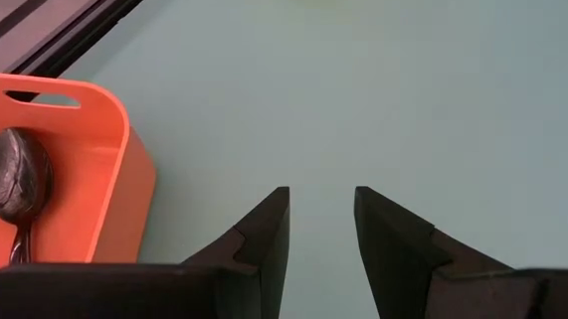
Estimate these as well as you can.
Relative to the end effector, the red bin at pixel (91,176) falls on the left.
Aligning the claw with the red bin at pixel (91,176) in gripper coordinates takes 16 centimetres left and 5 centimetres down.
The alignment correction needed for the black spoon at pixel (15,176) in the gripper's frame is 20 centimetres left and 4 centimetres down.
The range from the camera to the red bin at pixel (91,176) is 25 centimetres.
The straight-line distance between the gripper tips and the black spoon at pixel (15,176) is 22 centimetres.
